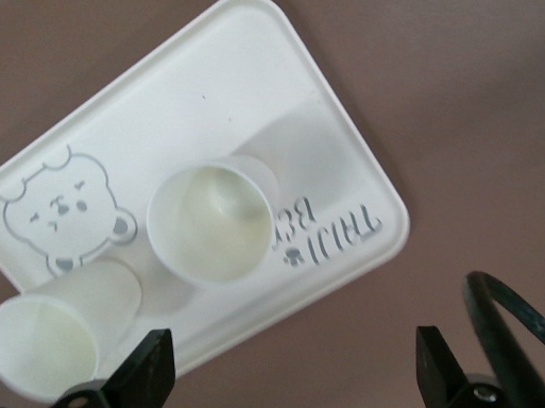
[request] how much left or right till im lined up with the bear-face drawing @ (58, 208)
(A) 7.9 inches left
(B) 7.9 inches right
[reply] A
[request] Where does the cups @ (210, 220) sit, left or right, with respect to the gripper?
(A) left
(B) right
[reply] A
[request] lateral offset of the tray @ (224, 45) from the gripper fingers?
(A) 2.2 inches left
(B) 2.2 inches right
[reply] A
[request] From what the wrist cam shows, up or down to be dead-on the tray @ (224, 45)?
(A) down
(B) up
[reply] B
